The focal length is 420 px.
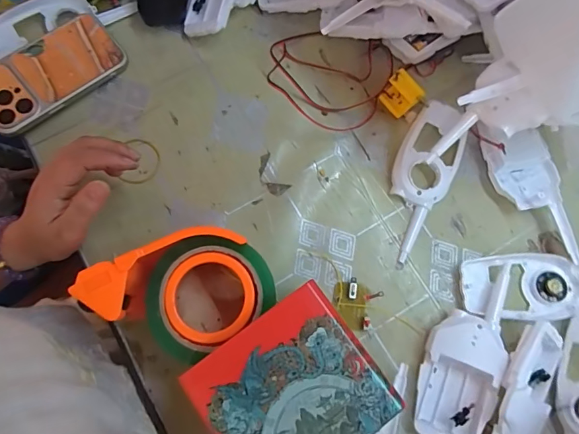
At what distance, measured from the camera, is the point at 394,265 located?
414mm

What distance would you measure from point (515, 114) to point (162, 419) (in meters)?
0.40

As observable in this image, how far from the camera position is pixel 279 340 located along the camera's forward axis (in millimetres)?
301

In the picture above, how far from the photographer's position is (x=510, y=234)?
42.8 centimetres

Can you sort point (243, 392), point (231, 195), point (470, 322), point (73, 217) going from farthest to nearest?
point (231, 195) → point (470, 322) → point (73, 217) → point (243, 392)

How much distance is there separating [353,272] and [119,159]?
0.23 meters

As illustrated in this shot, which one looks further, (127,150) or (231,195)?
(231,195)

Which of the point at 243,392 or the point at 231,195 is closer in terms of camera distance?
the point at 243,392

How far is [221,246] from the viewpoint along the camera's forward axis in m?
0.35

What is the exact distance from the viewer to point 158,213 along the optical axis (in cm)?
41.4

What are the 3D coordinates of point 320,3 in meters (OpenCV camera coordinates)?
(0.033, -0.233, 0.460)

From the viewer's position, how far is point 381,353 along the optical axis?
39.1 centimetres

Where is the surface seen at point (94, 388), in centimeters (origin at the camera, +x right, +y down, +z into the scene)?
(-14.2, 12.5, 30.6)

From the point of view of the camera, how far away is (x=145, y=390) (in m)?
0.37

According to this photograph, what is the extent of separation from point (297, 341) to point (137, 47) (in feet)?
1.20

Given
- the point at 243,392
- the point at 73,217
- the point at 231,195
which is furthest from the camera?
the point at 231,195

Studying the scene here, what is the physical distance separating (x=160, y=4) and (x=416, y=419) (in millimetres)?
488

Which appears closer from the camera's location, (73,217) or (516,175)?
(73,217)

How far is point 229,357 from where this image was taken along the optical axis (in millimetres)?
297

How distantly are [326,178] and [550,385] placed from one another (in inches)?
10.55

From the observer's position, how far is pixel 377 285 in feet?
1.34

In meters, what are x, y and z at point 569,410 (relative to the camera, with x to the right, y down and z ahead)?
(0.235, 0.163, 0.372)

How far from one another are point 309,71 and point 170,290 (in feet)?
0.92
